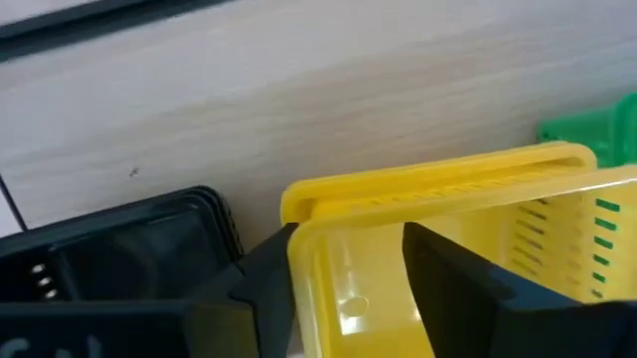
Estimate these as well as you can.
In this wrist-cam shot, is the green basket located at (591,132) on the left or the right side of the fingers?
right
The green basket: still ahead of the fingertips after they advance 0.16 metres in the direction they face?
no
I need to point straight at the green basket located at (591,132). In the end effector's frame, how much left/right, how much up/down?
right 0.134 metres / up 0.022 metres
